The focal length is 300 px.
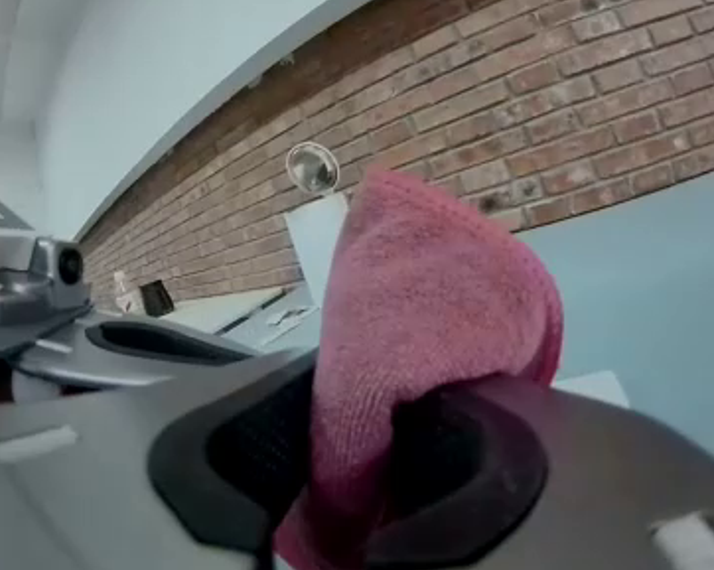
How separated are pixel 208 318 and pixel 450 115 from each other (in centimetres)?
90.1

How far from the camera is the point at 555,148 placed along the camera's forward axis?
51.4 cm

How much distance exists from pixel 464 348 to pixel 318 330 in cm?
45.9

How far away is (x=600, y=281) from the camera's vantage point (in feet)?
1.031

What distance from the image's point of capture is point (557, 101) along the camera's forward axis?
1.546 ft

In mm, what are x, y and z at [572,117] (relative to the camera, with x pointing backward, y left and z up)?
(-471, -457, 321)

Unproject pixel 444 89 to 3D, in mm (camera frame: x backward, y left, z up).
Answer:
(-562, -204, 432)

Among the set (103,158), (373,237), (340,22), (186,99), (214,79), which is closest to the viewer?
(373,237)

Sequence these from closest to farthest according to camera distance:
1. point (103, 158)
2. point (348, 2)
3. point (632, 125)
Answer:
point (632, 125)
point (348, 2)
point (103, 158)

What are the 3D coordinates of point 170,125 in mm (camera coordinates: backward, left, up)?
(-842, 667, 525)

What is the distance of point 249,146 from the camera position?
2.869 feet

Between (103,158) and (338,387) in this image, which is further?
(103,158)

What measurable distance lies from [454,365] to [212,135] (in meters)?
1.167

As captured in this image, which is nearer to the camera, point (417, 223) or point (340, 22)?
point (417, 223)

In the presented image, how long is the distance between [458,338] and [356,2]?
2.574ft

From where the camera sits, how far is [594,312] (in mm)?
273

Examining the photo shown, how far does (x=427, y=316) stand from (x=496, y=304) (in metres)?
0.022

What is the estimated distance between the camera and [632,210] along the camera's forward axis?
0.440 m

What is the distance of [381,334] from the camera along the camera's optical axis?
0.084 metres

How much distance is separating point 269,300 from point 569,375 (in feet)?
2.812

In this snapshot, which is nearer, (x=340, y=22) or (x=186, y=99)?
(x=340, y=22)

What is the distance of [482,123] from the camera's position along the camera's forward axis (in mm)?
559

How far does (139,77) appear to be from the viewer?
2.764 ft
